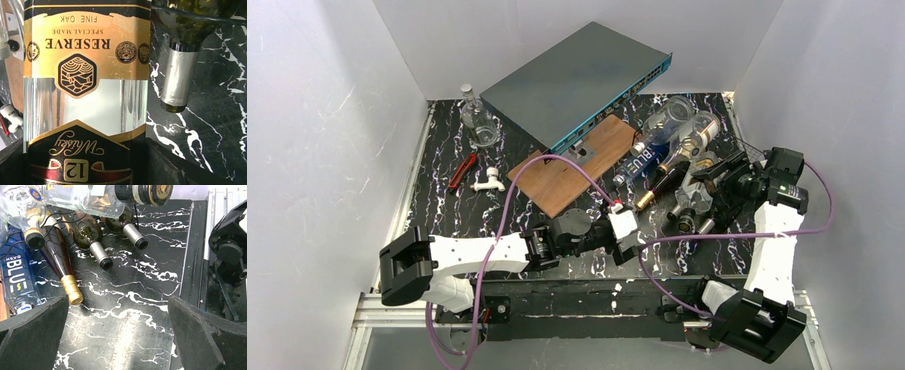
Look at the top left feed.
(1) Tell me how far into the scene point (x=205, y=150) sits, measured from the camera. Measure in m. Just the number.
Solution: 0.334
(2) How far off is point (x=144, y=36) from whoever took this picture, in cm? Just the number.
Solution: 11.5
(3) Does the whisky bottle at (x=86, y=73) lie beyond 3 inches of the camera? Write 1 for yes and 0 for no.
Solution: 1
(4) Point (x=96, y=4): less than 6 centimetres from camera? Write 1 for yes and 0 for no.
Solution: 0
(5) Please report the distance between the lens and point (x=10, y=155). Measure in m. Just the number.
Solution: 0.098
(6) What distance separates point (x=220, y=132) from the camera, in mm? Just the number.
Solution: 312
